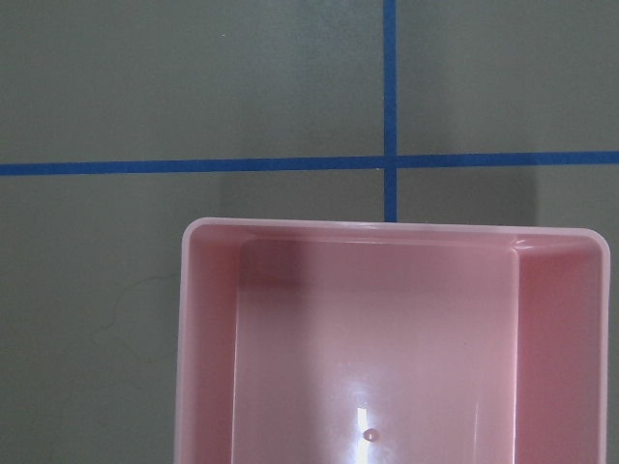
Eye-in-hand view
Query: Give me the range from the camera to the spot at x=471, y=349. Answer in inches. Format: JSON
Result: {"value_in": 13.8}
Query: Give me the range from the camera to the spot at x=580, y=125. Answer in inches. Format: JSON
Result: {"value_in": 13.9}
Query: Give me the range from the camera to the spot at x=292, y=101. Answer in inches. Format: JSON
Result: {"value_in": 14.6}
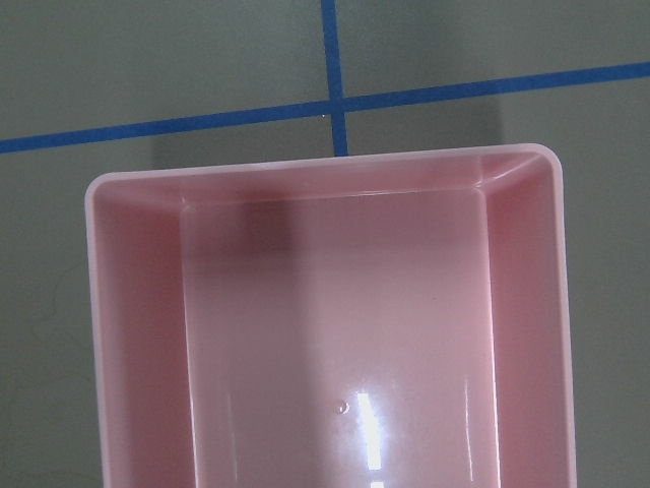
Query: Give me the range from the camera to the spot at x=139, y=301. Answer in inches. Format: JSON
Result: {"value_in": 11.5}
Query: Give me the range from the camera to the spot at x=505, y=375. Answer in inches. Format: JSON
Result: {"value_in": 12.6}
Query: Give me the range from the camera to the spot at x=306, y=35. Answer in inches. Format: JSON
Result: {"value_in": 13.4}
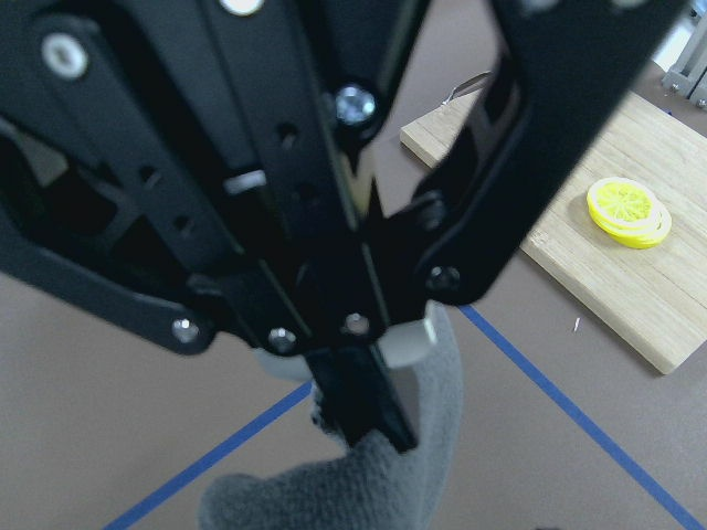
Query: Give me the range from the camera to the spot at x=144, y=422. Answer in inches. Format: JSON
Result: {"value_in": 15.2}
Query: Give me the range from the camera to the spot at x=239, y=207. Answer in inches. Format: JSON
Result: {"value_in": 3.4}
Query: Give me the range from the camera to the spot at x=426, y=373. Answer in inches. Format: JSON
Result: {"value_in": 6.3}
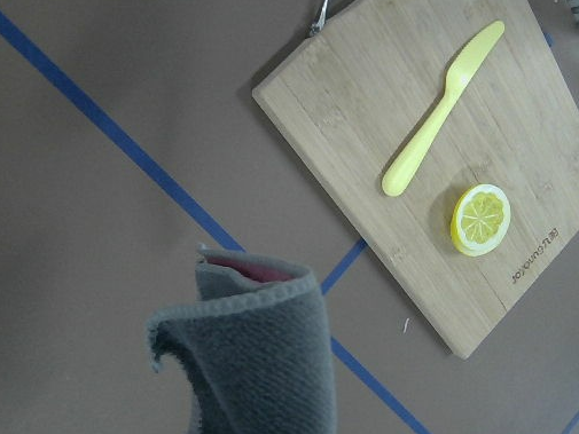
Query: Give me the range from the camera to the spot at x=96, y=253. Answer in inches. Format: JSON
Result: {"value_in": 14.0}
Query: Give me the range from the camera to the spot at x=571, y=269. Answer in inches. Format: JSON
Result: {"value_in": 22.7}
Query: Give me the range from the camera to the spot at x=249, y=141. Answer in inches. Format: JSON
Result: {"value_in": 15.4}
